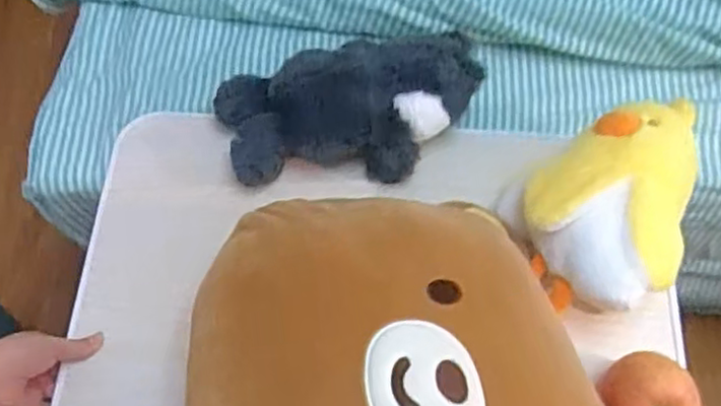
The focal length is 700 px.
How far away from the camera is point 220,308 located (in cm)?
52.2

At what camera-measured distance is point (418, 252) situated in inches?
20.52

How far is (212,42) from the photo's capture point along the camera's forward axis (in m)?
0.864

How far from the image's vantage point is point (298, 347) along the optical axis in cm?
48.1

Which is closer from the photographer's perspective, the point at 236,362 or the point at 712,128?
the point at 236,362

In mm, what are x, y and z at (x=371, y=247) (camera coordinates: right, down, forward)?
(8, 33, 525)

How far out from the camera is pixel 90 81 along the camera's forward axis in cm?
83.1

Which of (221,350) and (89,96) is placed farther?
(89,96)

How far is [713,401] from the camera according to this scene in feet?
4.334

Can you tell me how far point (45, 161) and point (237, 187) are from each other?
0.221 meters

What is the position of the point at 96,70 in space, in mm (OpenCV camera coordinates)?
(-313, -157, 834)

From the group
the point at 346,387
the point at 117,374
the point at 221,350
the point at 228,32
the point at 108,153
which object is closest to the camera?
the point at 346,387

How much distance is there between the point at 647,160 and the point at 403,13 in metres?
0.329

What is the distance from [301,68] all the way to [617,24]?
1.213 ft

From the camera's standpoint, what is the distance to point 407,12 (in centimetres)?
81.2

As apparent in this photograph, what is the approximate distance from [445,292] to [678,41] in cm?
48.8

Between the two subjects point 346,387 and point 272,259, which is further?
point 272,259

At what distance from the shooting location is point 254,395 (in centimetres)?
47.6

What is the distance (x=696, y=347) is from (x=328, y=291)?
110.5cm

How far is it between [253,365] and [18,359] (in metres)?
0.260

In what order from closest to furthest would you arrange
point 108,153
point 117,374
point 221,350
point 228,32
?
1. point 221,350
2. point 117,374
3. point 108,153
4. point 228,32

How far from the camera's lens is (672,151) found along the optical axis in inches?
25.05

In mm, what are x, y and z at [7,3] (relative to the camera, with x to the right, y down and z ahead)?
(-956, -541, 1904)
